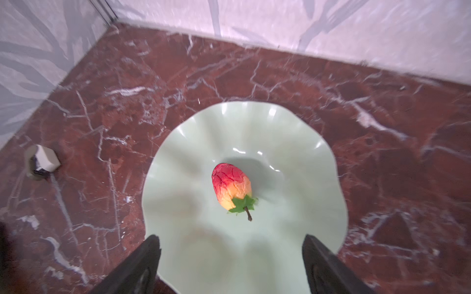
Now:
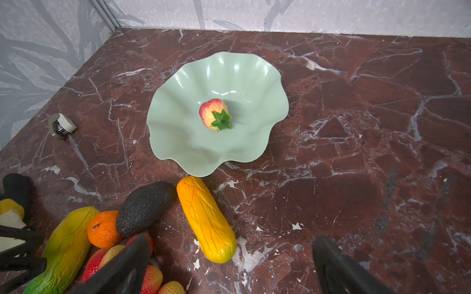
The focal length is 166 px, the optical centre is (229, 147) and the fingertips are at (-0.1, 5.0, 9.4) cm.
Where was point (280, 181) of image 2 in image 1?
out of view
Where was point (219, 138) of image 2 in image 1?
[238, 221]
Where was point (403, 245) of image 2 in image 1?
out of view
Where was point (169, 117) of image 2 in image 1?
[171, 184]
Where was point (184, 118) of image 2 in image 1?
[191, 180]
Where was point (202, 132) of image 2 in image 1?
[215, 205]
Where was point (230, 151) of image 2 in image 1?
[251, 245]
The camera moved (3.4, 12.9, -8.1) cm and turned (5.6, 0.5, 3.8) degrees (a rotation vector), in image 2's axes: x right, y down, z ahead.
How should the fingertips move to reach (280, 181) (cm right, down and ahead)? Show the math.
Same point in image 1: out of view, so can't triangulate
Estimated depth ≈ 25.2 cm
Right of the camera ≈ 7.7 cm
Down from the camera ≈ 4.8 cm
Offset = (right, down, depth) − fingertips = (7.7, 4.8, 25.2) − (-0.1, 5.0, 9.4) = (7.8, -0.2, 15.8) cm
Between the fingers? no
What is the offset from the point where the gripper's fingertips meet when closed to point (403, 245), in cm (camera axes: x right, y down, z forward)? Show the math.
Same point in image 1: out of view, so can't triangulate
Estimated depth ≈ 19.3 cm
Right of the camera ≈ 20.3 cm
Down from the camera ≈ 10.6 cm
Offset = (right, down, depth) − fingertips = (20.3, 10.6, 19.3) − (-0.1, 5.0, 9.4) = (20.4, 5.6, 9.9) cm
Between the fingers? no
